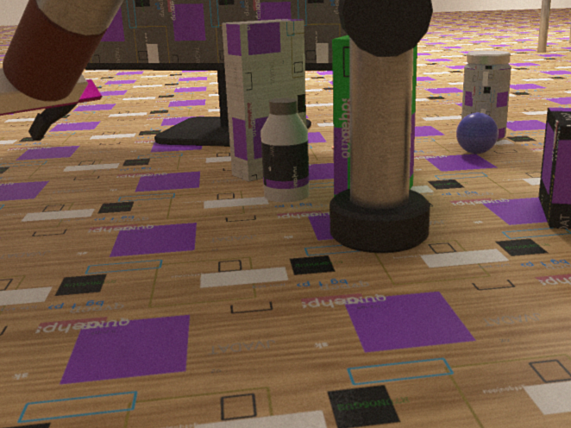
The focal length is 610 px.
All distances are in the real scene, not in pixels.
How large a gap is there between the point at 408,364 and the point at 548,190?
297 millimetres

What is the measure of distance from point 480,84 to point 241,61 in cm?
36.0

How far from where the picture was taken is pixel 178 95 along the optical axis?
136.1 cm

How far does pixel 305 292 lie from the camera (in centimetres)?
46.5

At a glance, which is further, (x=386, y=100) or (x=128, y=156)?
(x=128, y=156)

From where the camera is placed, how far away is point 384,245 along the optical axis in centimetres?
51.9

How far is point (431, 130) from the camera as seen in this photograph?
956 millimetres

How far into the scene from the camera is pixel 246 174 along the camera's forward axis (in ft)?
2.407

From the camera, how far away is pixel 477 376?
35.7 cm

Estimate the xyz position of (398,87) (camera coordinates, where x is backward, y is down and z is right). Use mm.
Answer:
(-494, -103, 93)

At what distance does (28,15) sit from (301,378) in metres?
0.305

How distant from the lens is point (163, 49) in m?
0.958

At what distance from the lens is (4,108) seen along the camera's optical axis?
47.5 centimetres

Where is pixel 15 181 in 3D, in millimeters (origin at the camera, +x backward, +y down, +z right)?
(-770, -40, -334)

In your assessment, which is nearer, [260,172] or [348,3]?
[348,3]

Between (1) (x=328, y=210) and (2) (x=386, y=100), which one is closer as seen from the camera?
(2) (x=386, y=100)

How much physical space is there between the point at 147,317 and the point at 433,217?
0.982ft
